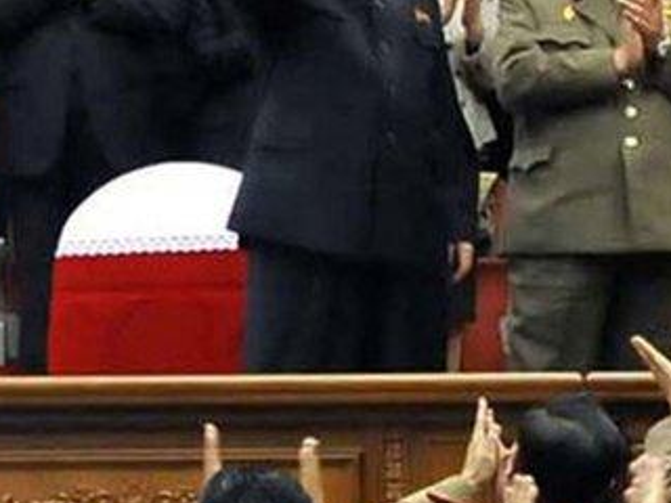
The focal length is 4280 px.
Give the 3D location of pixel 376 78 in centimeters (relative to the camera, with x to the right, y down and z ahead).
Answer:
(10, -41, 1027)

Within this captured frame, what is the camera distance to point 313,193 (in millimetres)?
10199

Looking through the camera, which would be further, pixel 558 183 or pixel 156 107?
pixel 156 107

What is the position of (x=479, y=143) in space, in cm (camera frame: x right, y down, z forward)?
(42, -31, 1248)

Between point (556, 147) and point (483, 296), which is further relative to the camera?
point (483, 296)

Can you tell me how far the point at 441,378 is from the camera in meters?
9.47

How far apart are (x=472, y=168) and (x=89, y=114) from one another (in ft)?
4.33

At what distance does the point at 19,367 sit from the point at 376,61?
2.42 m

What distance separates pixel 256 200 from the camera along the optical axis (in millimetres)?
10265

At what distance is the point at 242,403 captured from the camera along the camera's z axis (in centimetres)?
944

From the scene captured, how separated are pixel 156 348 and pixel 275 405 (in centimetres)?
140

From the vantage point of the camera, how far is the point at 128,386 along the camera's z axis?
30.9 feet

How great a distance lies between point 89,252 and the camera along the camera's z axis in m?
10.9

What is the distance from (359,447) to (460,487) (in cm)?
130

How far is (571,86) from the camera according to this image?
33.8 feet

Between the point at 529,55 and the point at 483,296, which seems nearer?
the point at 529,55

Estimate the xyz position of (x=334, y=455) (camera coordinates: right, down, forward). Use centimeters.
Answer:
(0, 45, 948)

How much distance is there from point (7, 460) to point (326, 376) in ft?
2.41

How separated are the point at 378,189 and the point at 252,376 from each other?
0.77 m

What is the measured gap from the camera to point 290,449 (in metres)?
9.46

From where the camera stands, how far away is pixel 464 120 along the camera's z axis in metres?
11.7
